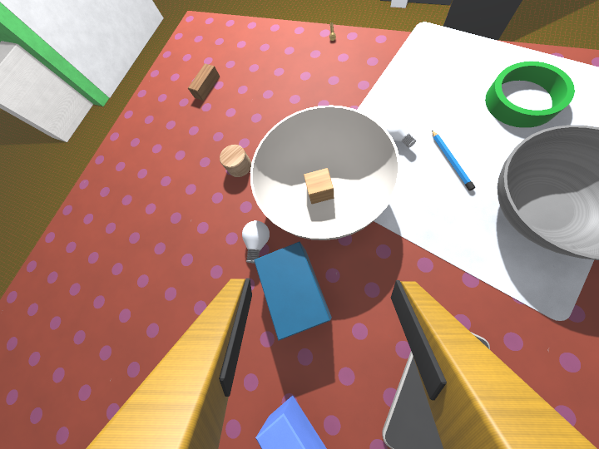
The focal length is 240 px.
<question>Checking: how far is the pencil seen at <453, 161> from my camera right now? I need it in cm. Digits only.</question>
<answer>33.1</answer>
<question>Please report the distance between the lens and the block seen at <291, 291>. I need it in cm. Digits only.</question>
<answer>26.7</answer>
<question>camera to the bowl seen at <348, 161> distance pls
I need it in cm. Digits only.</question>
<answer>35.3</answer>
<question>What's the distance to pixel <40, 251> from the camera position? I need it in cm. Digits only.</question>
<answer>40.8</answer>
<question>Work out how far the bulb seen at <254, 239> is from the camera's viewpoint. I need it in cm. Digits only.</question>
<answer>31.7</answer>
<question>Depth of pixel <500, 125> from the viewer? I need it in cm. Digits only.</question>
<answer>34.4</answer>
